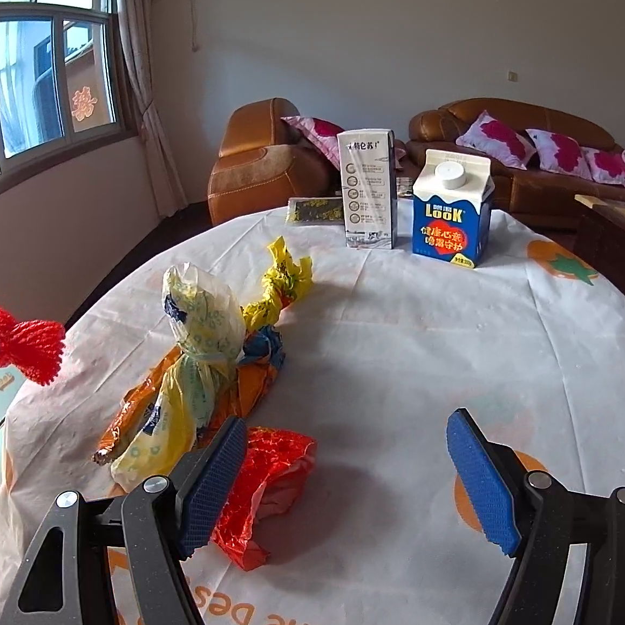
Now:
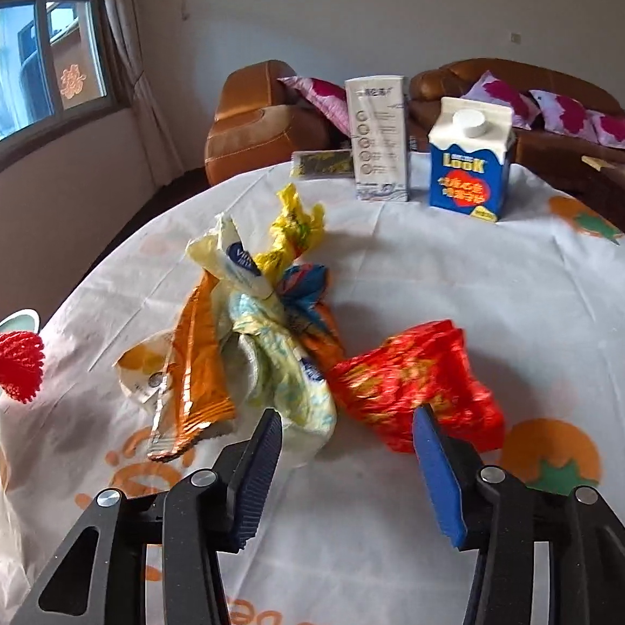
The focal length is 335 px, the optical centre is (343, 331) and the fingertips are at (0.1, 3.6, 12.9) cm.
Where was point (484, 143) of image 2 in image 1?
[463, 194]
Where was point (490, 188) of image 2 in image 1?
[467, 236]
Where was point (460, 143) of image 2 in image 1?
[440, 194]
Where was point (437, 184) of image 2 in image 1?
[420, 233]
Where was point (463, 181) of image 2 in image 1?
[443, 230]
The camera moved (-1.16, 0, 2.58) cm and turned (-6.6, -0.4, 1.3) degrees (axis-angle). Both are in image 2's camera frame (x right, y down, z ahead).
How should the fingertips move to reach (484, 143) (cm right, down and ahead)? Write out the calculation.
Match in image 1: (463, 194)
Lens distortion: too large to triangulate
Depth ≈ 24.2 cm
Right of the camera ≈ 12.5 cm
Down from the camera ≈ -16.6 cm
From the fingertips = (right, down, depth) - fingertips = (12.5, -16.6, 24.2) - (0.1, 3.6, 12.9) = (12.4, -20.2, 11.3) cm
Between the fingers? no
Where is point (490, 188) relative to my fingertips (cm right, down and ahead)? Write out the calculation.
Match in image 1: (467, 236)
Lens distortion: too large to triangulate
Depth ≈ 26.8 cm
Right of the camera ≈ 13.6 cm
Down from the camera ≈ -13.3 cm
From the fingertips = (right, down, depth) - fingertips = (13.6, -13.3, 26.8) - (0.1, 3.6, 12.9) = (13.5, -16.9, 13.9) cm
Between the fingers? no
